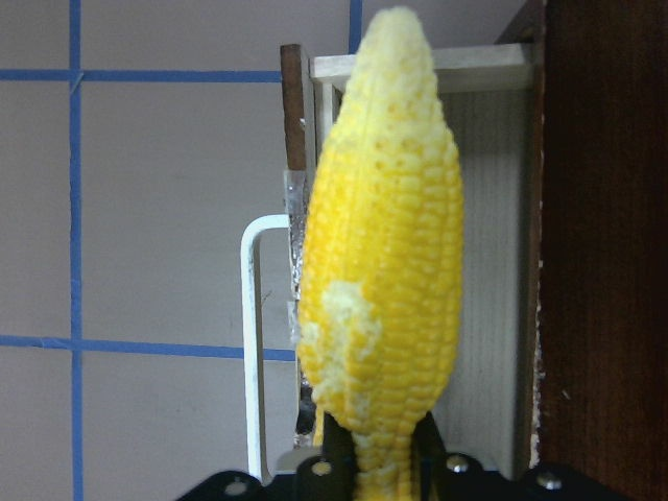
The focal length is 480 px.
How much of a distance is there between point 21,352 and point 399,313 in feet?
1.48

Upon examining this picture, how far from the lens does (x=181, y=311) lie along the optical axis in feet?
1.42

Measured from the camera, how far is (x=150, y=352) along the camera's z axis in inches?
17.17

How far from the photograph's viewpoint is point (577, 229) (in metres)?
0.20

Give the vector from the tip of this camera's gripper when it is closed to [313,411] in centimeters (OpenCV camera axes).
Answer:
(-2.4, 2.3, 8.3)

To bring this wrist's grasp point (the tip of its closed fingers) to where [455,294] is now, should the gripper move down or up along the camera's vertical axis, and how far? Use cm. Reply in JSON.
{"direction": "up", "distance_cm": 4.6}

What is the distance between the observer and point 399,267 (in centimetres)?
12.1

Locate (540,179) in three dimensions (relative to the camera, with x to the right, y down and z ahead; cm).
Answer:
(8.6, -3.1, 20.4)

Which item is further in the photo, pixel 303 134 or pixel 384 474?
pixel 303 134

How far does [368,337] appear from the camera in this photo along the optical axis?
12.3 cm

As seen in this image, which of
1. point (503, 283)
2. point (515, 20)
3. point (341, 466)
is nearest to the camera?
point (341, 466)

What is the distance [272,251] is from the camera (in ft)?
1.39

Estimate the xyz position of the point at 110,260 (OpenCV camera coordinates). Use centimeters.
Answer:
(-20.3, 0.7, 43.3)

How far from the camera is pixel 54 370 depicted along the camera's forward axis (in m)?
0.45

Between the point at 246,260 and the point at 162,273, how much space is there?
0.609ft

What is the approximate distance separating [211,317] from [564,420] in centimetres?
30.7

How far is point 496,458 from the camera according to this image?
0.30 m

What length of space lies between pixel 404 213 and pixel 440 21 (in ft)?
1.10

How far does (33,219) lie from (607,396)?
1.510ft

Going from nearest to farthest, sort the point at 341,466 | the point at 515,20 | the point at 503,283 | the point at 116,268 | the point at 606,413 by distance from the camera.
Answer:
the point at 341,466, the point at 606,413, the point at 515,20, the point at 503,283, the point at 116,268

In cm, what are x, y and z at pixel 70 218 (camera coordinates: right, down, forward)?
(-23.8, -3.0, 43.3)

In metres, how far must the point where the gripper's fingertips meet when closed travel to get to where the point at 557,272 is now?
0.10

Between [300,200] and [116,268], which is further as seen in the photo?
[116,268]

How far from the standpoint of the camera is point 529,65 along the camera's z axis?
226mm

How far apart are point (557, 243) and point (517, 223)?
91 mm

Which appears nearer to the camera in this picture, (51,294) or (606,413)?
(606,413)

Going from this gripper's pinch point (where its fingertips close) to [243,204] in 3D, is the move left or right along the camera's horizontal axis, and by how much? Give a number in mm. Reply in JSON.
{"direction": "left", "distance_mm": 93}
